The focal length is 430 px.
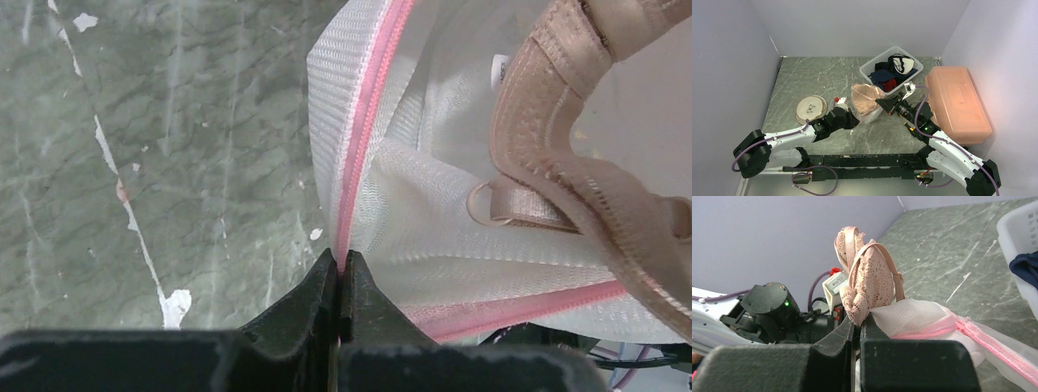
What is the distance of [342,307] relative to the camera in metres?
0.096

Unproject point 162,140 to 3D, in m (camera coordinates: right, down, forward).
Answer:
(-0.082, -0.024, 0.196)

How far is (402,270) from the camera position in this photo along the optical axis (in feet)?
0.505

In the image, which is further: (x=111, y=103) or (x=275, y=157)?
(x=275, y=157)

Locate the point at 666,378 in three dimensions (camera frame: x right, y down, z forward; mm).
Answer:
(438, 249, 560)

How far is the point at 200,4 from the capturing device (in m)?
0.205

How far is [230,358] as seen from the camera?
0.034 metres

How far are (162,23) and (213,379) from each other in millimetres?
199

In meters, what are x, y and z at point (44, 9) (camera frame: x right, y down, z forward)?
(-0.116, -0.072, 0.172)

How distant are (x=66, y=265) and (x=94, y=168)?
0.132ft

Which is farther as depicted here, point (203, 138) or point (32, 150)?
point (203, 138)

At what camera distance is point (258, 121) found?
0.222m

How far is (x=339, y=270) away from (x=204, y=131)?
119mm

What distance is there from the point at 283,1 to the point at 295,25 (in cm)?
1.3

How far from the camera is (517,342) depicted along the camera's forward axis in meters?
0.347

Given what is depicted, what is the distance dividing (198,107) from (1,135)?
0.074 meters

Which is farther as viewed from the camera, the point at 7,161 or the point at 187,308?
the point at 187,308

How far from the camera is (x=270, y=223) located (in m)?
0.226

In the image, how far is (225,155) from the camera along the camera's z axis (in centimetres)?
21.3

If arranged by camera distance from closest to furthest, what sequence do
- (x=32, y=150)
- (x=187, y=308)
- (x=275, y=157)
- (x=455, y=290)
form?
(x=455, y=290), (x=32, y=150), (x=187, y=308), (x=275, y=157)

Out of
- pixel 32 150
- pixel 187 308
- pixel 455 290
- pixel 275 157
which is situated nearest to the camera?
pixel 455 290

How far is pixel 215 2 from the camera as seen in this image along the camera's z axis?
8.20 inches

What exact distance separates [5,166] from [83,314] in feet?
0.210
